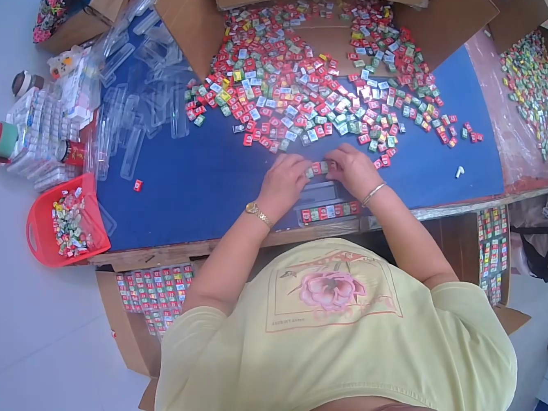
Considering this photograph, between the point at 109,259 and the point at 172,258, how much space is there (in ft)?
0.670

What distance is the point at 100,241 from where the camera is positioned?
564 millimetres

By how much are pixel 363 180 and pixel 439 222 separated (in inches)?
15.54

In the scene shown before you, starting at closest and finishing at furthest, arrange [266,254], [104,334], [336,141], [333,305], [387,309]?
1. [387,309]
2. [333,305]
3. [266,254]
4. [336,141]
5. [104,334]

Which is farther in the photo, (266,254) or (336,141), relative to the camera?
(336,141)

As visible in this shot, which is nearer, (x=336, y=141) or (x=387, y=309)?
(x=387, y=309)

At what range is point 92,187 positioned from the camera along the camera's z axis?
55.3 cm

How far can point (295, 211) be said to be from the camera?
0.533 metres

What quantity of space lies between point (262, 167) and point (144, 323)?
2.417ft

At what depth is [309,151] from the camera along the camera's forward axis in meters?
0.530

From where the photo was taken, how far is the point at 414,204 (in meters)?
0.510

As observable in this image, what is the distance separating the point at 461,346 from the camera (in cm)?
16.2

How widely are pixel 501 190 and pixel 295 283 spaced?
2.067 ft

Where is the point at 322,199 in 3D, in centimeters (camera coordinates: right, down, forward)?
(10.3, -1.2, 52.6)

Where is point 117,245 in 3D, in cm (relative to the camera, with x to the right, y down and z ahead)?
(-41.6, 10.3, 57.2)

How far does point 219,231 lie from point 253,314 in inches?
12.21

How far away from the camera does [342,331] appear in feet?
0.703

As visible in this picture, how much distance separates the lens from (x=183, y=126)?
0.549 m

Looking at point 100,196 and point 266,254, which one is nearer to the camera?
point 266,254

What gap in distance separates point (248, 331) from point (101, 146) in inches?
25.08

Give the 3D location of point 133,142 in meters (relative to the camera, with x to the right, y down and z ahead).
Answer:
(-0.360, -0.161, 0.561)

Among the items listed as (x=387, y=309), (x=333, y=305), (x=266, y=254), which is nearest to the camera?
(x=387, y=309)

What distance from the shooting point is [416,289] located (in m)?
0.258
